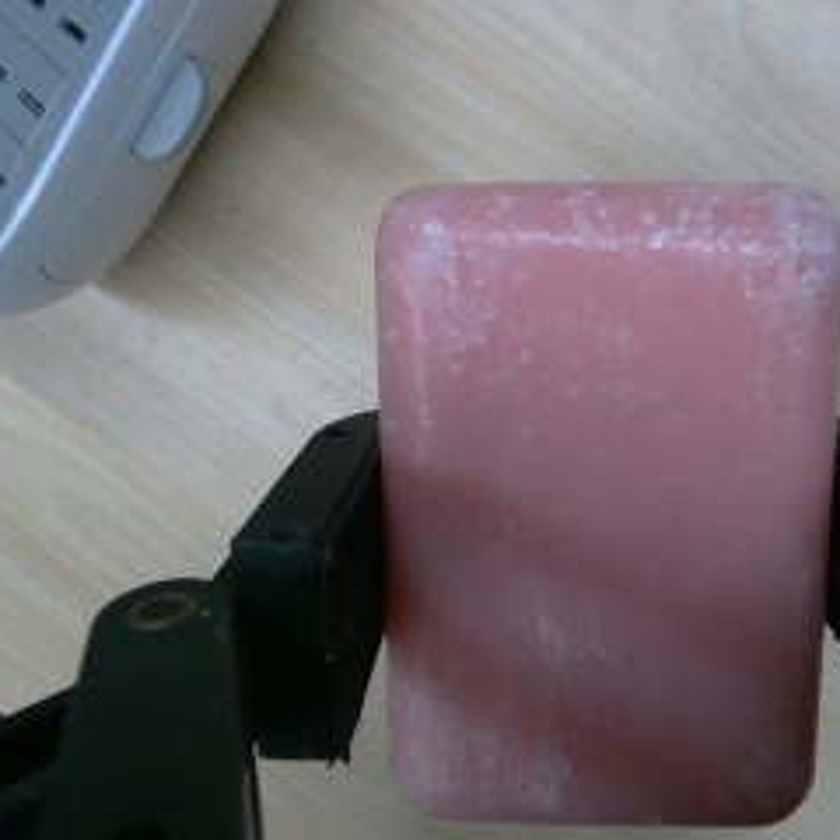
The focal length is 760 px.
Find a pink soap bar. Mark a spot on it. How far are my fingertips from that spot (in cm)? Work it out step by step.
Where the fingertips would meet: at (594, 463), depth ≈ 11.2 cm
Pink soap bar: at (610, 323), depth ≈ 7.7 cm
Forward = object depth − fingertip depth = 7.7 − 11.2 = -3.5 cm
Right of the fingertips ≈ -0.1 cm
Down from the fingertips ≈ -1.6 cm
Total distance = √(forward² + right² + down²) = √((-3.5)² + (-0.1)² + (-1.6)²) = 3.8 cm
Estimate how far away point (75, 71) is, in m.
0.13
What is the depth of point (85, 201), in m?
0.14
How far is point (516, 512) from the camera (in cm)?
8.1
